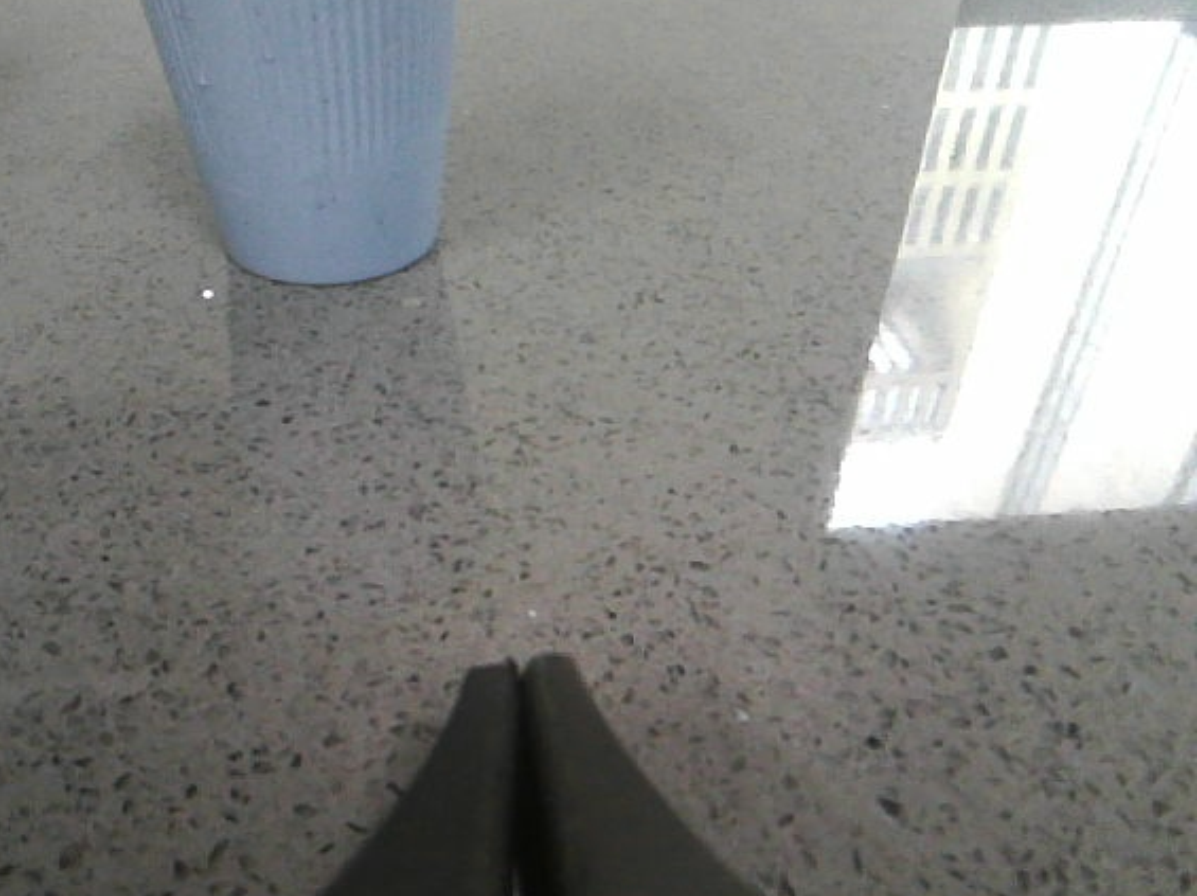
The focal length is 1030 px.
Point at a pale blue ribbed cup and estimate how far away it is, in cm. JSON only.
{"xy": [301, 109], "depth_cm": 22.8}
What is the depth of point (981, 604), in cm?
17.7
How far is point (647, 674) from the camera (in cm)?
16.3
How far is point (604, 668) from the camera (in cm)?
16.4
